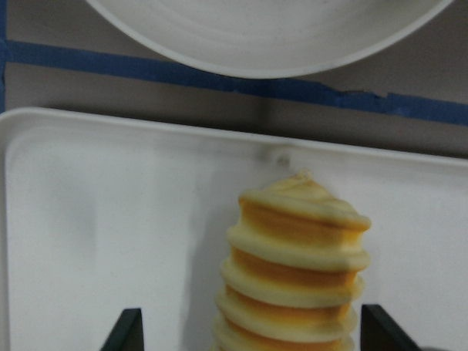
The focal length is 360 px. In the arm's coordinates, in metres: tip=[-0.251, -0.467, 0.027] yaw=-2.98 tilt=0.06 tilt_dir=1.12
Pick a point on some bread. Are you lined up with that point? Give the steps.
Bread: at (294, 277)
Going straight down, the gripper lands at: (249, 314)
Gap right in the picture: about 0.018 m
Gap up in the picture: about 0.022 m
Picture right, in the arm's axes = (cos(yaw), sin(yaw)) = (cos(-2.98), sin(-2.98)) = (-0.987, -0.161)
Picture up, in the arm's axes = (-sin(yaw), cos(yaw)) = (0.161, -0.987)
Move = gap right * picture right + gap up * picture up = 0.018 * (-0.987, -0.161) + 0.022 * (0.161, -0.987) = (-0.014, -0.025) m
Goal = tip + move = (-0.251, -0.467) + (-0.014, -0.025) = (-0.265, -0.492) m
Distance to move = sqrt((-0.014)^2 + (-0.025)^2) = 0.029 m
Lined up (within 0.02 m)? 0.029 >= 0.02, so no
